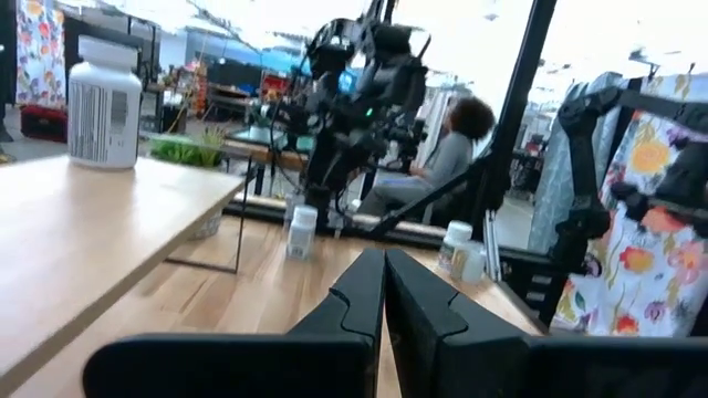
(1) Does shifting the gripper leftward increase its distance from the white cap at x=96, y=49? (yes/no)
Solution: no
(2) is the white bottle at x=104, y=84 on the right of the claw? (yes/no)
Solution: no
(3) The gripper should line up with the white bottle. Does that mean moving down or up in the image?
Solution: up
